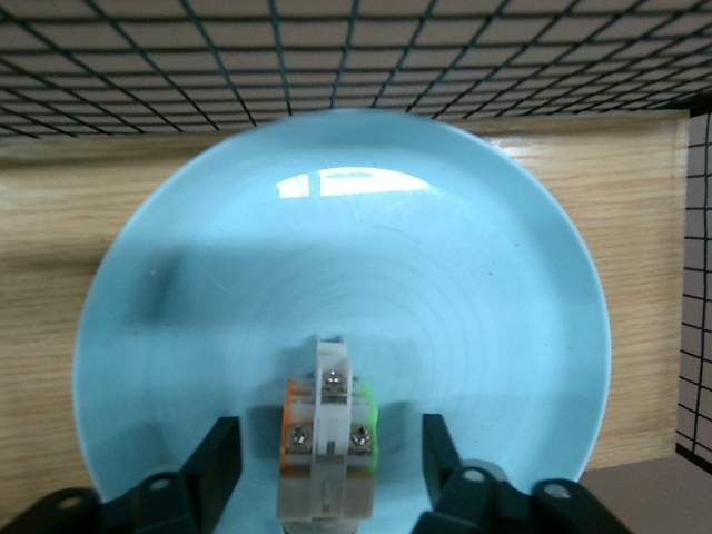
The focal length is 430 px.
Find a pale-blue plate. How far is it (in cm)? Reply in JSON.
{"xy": [334, 245], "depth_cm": 15.4}
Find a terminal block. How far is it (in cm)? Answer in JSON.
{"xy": [327, 445], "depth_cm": 13.0}
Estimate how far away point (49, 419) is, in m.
0.155
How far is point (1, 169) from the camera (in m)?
0.143
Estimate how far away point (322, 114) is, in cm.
13.5
